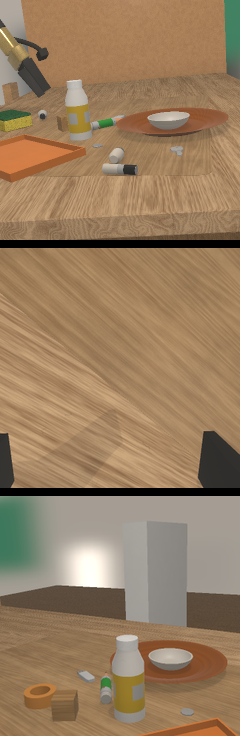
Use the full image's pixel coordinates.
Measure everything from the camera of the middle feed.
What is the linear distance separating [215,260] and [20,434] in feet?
0.764

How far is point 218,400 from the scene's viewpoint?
190 millimetres

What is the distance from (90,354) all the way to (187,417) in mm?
92

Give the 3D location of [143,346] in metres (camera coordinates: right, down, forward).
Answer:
(0.019, -0.018, 0.175)

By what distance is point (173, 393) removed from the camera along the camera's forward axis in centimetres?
17.7

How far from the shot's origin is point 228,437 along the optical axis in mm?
187

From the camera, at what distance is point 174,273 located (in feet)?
0.656

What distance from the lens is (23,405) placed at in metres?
0.138

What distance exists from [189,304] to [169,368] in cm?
6.5

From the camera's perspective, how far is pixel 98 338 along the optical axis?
6.45 inches

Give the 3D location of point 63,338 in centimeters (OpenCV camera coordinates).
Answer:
(-4.0, -2.1, 15.5)

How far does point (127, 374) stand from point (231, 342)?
0.366 feet

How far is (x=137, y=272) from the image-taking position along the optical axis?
18.7 centimetres

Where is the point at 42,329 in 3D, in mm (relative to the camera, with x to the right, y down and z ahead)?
(-55, -27, 151)

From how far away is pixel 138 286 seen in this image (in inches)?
7.26

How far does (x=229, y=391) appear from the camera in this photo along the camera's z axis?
0.196 meters

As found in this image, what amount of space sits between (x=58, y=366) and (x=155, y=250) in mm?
138
